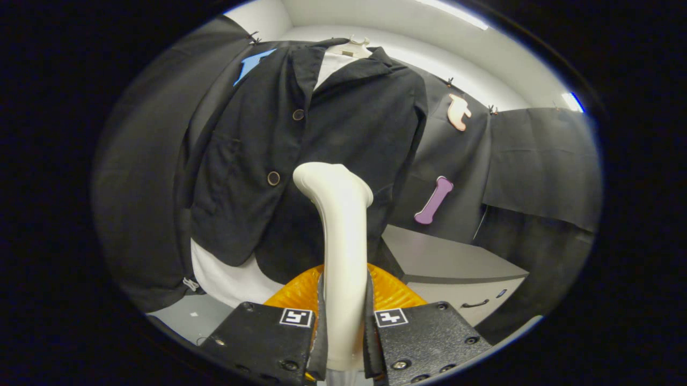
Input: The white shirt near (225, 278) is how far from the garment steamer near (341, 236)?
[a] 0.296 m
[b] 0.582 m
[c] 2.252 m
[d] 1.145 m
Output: a
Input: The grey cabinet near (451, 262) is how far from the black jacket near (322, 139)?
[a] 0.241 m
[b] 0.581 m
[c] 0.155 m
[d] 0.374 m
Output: d
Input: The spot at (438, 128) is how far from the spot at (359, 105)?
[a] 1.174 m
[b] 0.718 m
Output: b
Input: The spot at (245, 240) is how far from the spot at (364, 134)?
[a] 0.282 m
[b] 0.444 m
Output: a
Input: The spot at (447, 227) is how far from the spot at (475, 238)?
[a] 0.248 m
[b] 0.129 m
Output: a
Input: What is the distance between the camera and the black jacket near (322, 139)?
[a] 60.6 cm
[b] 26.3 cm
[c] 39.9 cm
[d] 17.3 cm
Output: b
